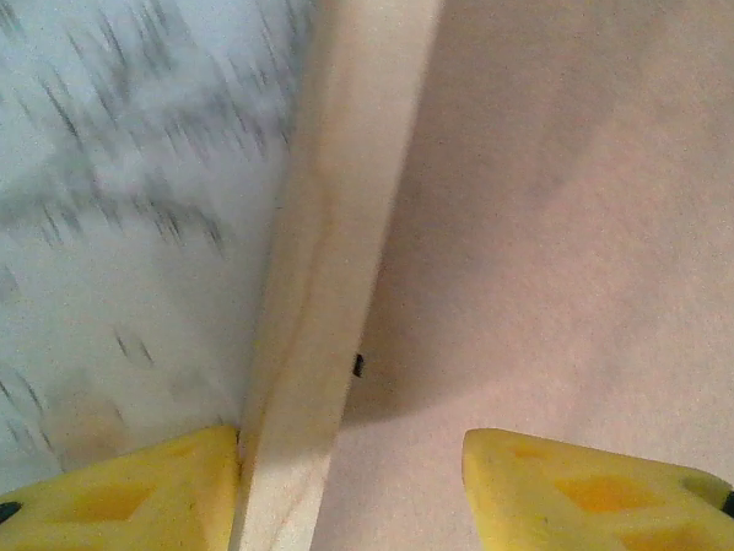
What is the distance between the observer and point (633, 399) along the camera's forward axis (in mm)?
141

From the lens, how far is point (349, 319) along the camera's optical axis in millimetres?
85

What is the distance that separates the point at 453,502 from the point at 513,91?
10.4cm

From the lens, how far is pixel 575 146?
105 millimetres

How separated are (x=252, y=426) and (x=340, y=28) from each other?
0.229 feet

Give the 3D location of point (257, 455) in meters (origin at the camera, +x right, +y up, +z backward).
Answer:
(-0.020, -0.033, -0.086)

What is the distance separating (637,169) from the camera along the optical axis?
0.369 feet

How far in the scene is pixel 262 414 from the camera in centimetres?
8.5

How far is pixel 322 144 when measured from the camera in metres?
0.075

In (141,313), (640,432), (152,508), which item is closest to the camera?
(152,508)

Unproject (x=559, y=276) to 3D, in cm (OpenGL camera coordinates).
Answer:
(4.6, 0.0, -11.5)

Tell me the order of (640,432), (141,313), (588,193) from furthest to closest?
(640,432) > (588,193) > (141,313)

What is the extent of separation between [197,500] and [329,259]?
0.140 feet

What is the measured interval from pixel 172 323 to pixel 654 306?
0.123 metres

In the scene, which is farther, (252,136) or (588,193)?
(588,193)

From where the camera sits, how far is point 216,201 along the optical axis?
0.083m

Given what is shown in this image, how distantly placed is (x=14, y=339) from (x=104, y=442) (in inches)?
1.02

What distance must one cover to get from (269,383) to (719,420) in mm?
164

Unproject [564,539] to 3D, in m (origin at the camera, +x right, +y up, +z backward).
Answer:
(0.027, -0.037, -0.066)

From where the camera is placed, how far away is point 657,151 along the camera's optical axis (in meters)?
0.112

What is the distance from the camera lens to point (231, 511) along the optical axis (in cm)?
8.8

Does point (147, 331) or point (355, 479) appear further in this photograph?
point (355, 479)

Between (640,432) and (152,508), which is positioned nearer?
(152,508)
